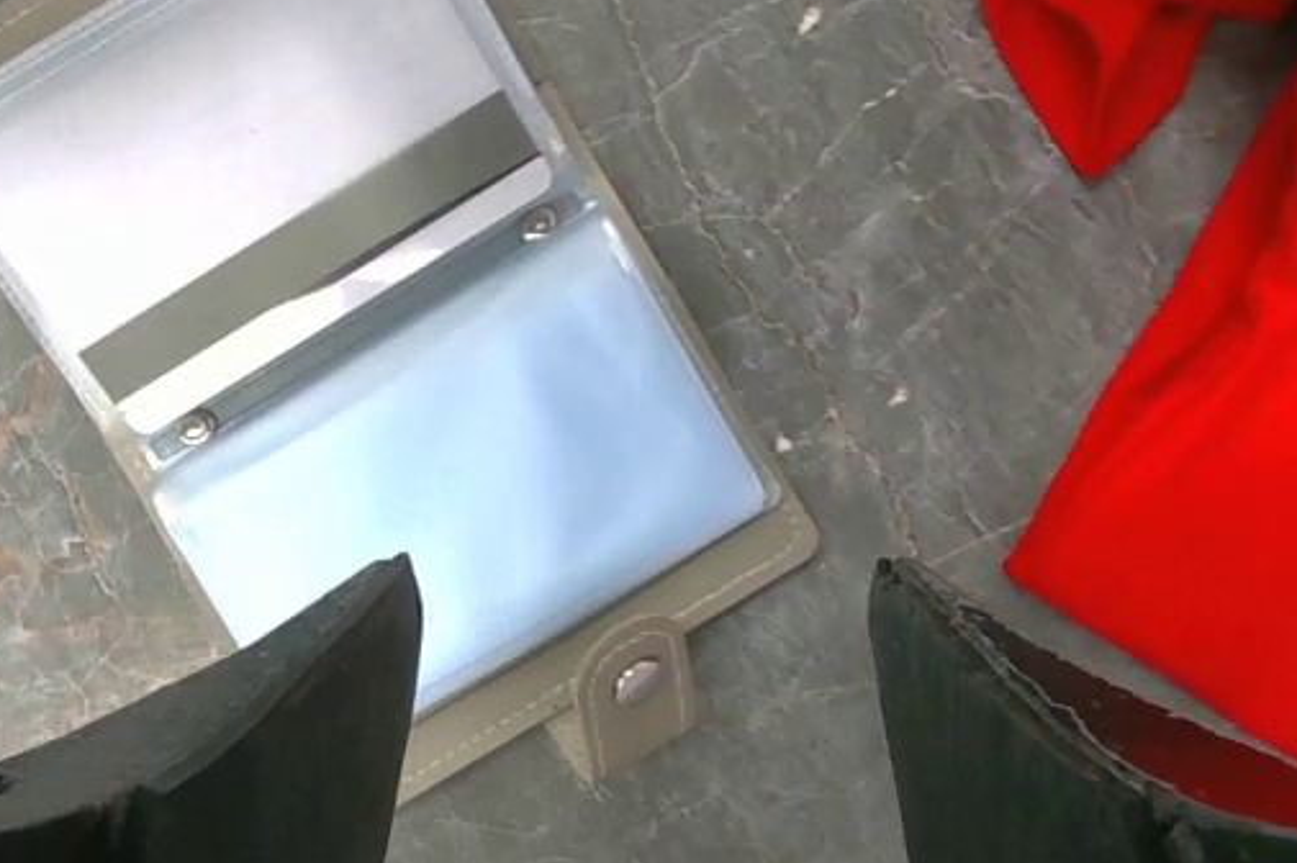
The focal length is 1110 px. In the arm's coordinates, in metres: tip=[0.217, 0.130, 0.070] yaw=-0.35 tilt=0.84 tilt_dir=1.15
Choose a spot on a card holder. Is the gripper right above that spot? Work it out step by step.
Card holder: at (263, 175)
Where the gripper would land: (624, 534)
Offset right in the image ~ -0.061 m
Offset up in the image ~ 0.062 m
Image right, in the arm's axes = (cos(yaw), sin(yaw)) = (cos(-0.35), sin(-0.35)) = (0.939, -0.343)
Image up, in the arm's axes = (-sin(yaw), cos(yaw)) = (0.343, 0.939)
Move = offset right * image right + offset up * image up = -0.061 * (0.939, -0.343) + 0.062 * (0.343, 0.939) = (-0.036, 0.079) m
Goal = tip + move = (0.217, 0.130) + (-0.036, 0.079) = (0.181, 0.209) m
Distance to move = sqrt((-0.036)**2 + 0.079**2) = 0.087 m
Lined up (within 0.02 m)? 0.087 >= 0.02, so no
